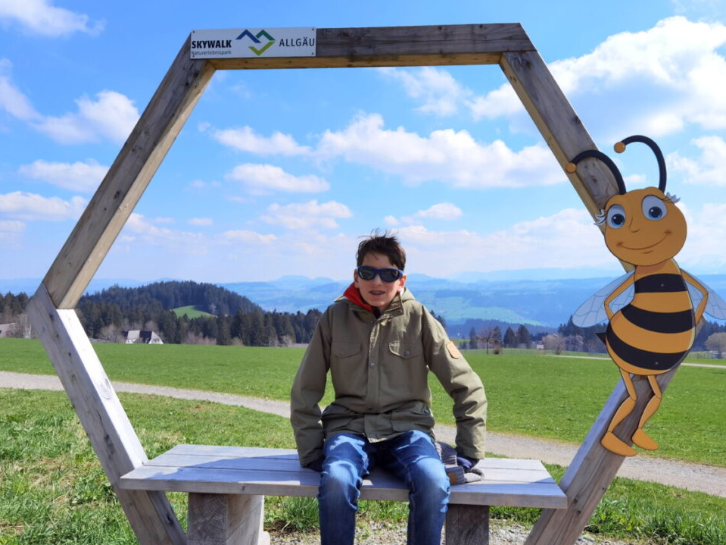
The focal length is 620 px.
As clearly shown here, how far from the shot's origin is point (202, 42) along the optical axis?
11.8 feet

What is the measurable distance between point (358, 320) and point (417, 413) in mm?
590

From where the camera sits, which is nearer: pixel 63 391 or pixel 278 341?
pixel 63 391

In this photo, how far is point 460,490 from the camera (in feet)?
9.79

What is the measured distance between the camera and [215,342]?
2231 inches

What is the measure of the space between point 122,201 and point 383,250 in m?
1.57

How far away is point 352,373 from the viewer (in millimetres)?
3309

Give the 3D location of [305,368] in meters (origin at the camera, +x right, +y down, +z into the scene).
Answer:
(-0.31, 0.52, 3.32)

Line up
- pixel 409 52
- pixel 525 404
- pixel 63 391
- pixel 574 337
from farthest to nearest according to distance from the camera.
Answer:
pixel 574 337 > pixel 525 404 > pixel 63 391 > pixel 409 52

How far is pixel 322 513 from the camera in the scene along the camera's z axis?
9.48 ft

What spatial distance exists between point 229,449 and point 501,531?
6.94ft

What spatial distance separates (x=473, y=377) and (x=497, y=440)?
38.1ft

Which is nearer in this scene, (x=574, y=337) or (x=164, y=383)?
(x=164, y=383)

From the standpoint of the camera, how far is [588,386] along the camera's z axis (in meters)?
30.8

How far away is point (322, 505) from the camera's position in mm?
2869

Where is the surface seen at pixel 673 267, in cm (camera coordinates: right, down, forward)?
(161, -2, 318)

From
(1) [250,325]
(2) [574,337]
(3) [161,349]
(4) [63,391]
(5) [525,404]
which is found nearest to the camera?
(4) [63,391]

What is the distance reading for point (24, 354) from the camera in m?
34.5

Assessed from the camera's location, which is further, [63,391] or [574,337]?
[574,337]

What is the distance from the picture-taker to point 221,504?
3182 millimetres

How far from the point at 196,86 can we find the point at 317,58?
736mm

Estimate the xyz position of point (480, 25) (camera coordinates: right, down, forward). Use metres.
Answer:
(0.65, -1.37, 3.41)

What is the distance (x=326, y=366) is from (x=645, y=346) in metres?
1.69
